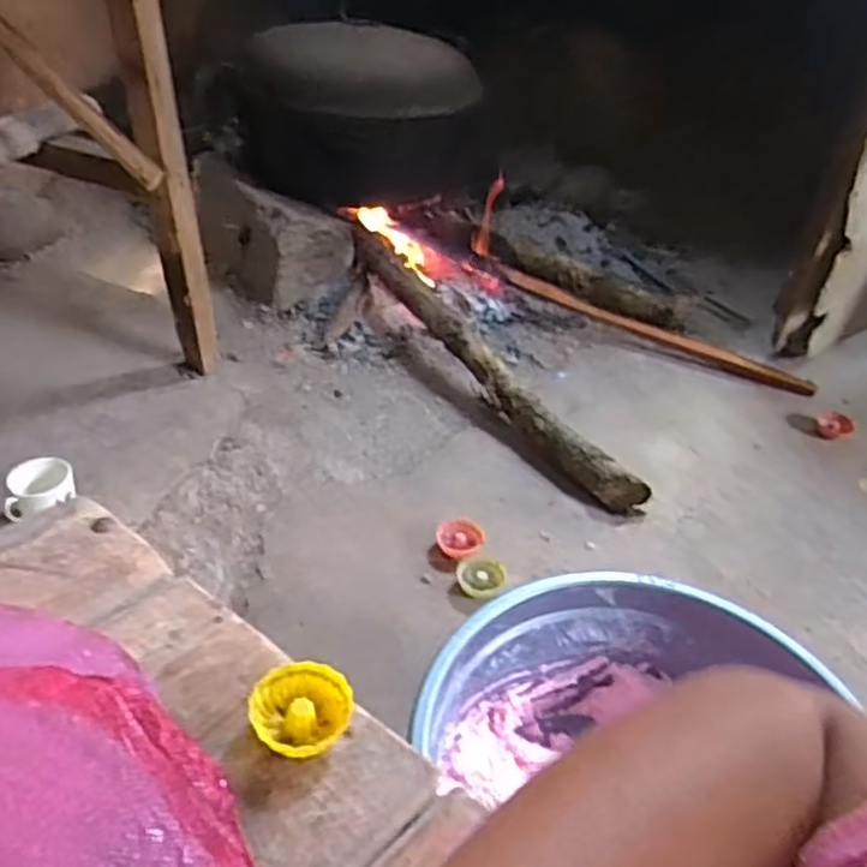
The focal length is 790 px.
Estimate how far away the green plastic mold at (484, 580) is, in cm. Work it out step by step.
Endpoints: (456, 577), (507, 577)
Real span ≈ 6.6 cm
Span in the image = 507 - 456 = 51 px
Distance from the camera = focal length · real span / span in the image = 790 · 6.6 / 51 = 102.2 cm
